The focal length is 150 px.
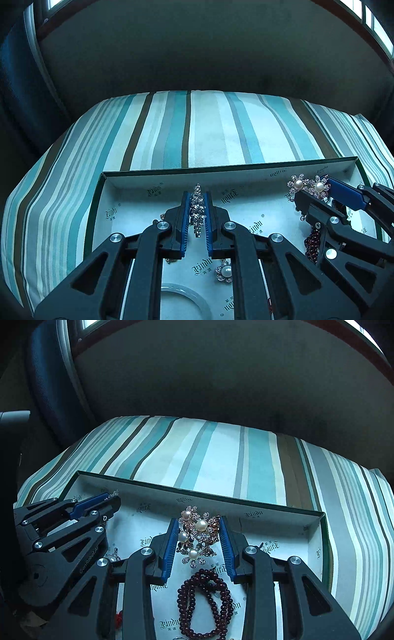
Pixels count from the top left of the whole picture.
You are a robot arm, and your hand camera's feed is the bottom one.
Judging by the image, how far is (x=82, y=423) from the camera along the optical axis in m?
0.555

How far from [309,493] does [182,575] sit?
21.1 centimetres

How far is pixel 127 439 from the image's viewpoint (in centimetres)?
30.1

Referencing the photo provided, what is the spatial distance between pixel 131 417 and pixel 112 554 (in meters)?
0.361

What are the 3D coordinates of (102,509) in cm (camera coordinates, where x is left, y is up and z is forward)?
(9.5, -2.4, 12.6)

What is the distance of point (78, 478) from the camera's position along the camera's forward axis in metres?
0.181

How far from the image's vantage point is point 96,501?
0.133m

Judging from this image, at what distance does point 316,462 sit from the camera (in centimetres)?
22.6

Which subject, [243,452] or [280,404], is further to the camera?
[280,404]

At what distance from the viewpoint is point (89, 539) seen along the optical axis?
7.9 cm

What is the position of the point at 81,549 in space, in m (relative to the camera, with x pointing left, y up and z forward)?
(0.081, -0.044, 0.074)

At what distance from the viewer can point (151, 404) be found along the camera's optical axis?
0.544m

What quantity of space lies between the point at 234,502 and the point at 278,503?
0.080 metres

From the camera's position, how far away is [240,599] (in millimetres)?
108

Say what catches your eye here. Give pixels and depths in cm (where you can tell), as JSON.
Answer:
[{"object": "pearl flower brooch", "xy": [197, 537], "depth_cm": 11.4}, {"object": "dark red bead bracelet", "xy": [204, 603]}]

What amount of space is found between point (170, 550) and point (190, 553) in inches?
1.22

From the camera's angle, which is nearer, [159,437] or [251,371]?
[159,437]

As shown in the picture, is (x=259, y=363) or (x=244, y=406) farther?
(x=244, y=406)
